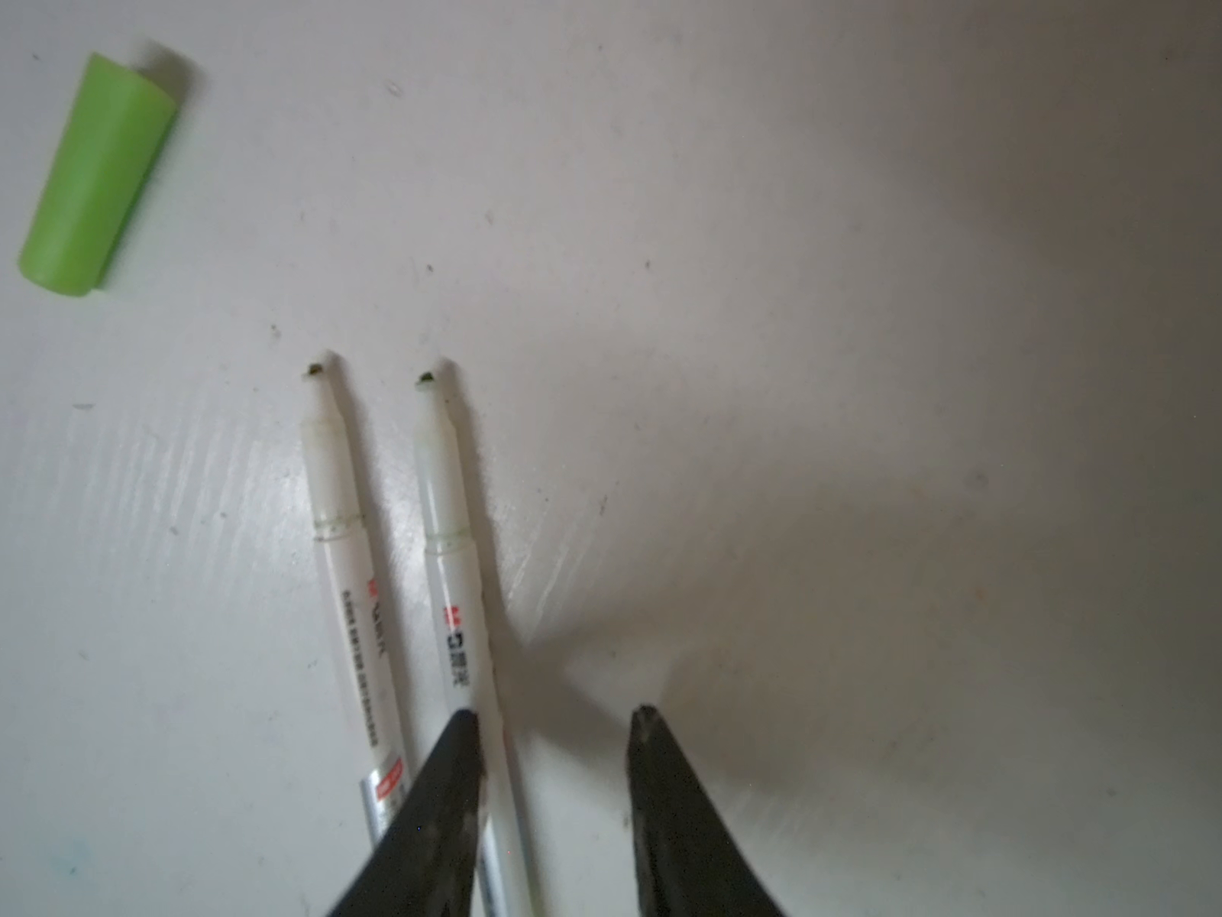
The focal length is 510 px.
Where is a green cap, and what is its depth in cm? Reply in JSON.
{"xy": [95, 173], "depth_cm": 9.2}
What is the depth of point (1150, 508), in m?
0.09
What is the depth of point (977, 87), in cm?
8.2
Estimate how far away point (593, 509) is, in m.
0.10
